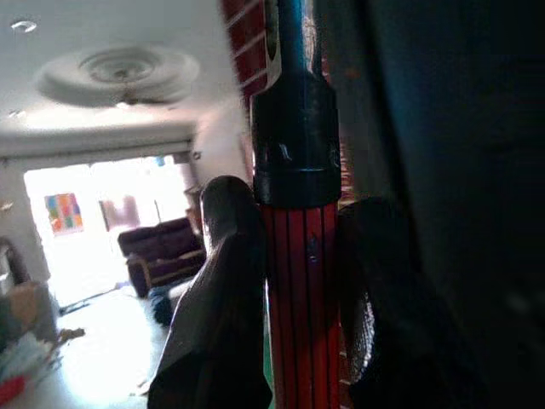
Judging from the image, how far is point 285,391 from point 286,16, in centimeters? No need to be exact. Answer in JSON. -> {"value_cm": 10}
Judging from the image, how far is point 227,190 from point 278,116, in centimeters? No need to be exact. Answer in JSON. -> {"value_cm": 3}
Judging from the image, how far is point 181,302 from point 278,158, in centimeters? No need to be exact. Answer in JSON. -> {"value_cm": 4}
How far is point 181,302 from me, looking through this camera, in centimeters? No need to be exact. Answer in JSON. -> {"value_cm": 7}
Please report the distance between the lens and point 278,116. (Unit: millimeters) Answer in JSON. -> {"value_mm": 80}
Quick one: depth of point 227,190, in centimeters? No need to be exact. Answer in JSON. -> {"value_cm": 10}
